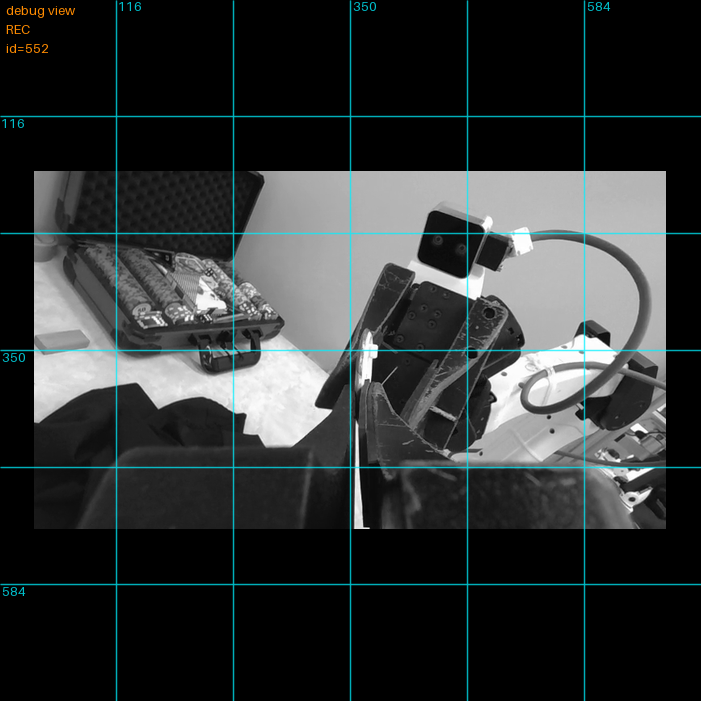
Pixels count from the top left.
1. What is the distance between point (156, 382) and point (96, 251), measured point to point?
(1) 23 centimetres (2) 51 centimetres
1
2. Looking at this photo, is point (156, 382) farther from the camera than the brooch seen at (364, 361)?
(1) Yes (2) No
1
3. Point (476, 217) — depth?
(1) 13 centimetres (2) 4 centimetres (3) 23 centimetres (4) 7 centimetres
3
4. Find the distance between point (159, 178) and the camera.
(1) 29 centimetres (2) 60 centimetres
2
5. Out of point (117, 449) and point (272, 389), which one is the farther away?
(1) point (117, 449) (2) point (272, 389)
2
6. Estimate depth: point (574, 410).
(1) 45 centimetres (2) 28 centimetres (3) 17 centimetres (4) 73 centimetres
1
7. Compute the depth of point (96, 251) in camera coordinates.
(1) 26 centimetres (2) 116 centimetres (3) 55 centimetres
3
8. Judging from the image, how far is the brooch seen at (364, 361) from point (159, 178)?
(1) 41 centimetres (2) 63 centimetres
2
